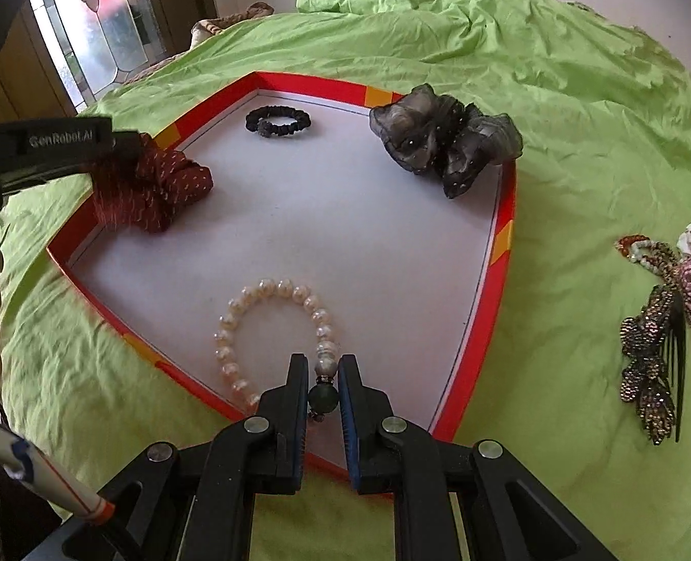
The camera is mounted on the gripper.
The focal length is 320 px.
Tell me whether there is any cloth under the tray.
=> Yes, the tray rests on a cloth.
camera to the spot at pixel (103, 341) distance pls
Measure in centimetres.
=> Around 13.9 cm.
Could you estimate how far the shallow red-rimmed box lid located at (303, 85) is from the camera, in centimetres?
=> It's roughly 26.6 cm from the lens.
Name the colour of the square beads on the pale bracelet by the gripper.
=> The pale beads are round, not square; they're cream-pink.
Please identify which of the spot at pixel (341, 464) and the spot at pixel (182, 141) is nearest the camera.
=> The spot at pixel (341, 464) sits closer.
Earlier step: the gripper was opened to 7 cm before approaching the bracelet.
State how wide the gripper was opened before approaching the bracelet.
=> The gripper was opened to 7 cm.
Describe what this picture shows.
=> A black gripper holds a beaded bracelet over a shallow tray with hair accessories in it, set on a wrinkled green cloth.
